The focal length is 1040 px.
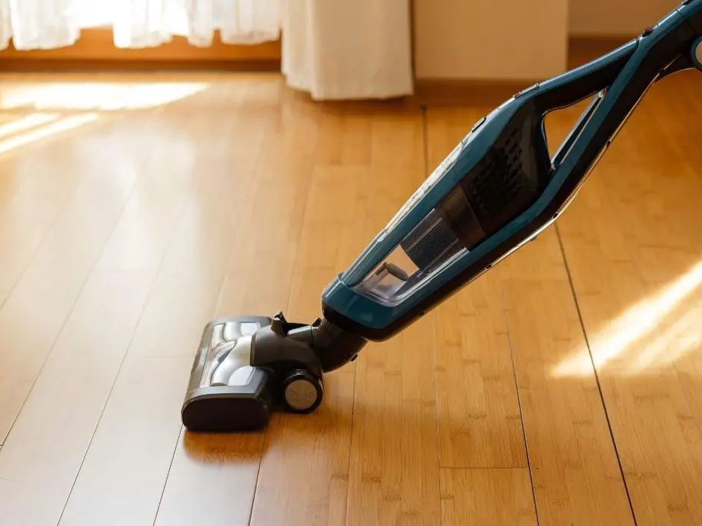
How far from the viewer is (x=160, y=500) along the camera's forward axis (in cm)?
151

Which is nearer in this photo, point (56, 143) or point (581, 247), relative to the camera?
point (581, 247)

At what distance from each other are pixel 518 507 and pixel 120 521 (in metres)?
0.56

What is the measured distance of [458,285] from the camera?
4.90 feet

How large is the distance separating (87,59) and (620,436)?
245cm

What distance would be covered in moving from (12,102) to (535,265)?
182 centimetres

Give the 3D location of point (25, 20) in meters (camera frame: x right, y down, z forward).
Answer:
(-1.02, -0.76, 3.25)

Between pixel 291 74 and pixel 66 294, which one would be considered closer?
pixel 66 294

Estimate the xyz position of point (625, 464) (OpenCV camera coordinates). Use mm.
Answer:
(411, 302, 1560)

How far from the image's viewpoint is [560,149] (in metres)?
1.48

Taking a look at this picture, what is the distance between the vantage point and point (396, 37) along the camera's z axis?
302 centimetres

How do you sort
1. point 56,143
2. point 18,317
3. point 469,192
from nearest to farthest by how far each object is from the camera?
point 469,192 → point 18,317 → point 56,143

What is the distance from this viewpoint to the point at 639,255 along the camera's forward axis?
2.20 meters

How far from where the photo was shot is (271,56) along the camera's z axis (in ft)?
11.3

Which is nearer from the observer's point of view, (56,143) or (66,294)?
(66,294)

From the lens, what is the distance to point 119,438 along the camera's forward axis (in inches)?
64.8

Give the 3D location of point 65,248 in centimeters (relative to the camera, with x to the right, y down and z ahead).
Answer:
(-63, -3, 228)

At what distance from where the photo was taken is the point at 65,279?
7.02ft

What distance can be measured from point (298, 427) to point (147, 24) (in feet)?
6.41

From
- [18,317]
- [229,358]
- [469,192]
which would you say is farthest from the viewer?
[18,317]

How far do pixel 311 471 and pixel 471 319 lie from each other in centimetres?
54

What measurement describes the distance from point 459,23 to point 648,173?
793 millimetres

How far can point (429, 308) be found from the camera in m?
1.53
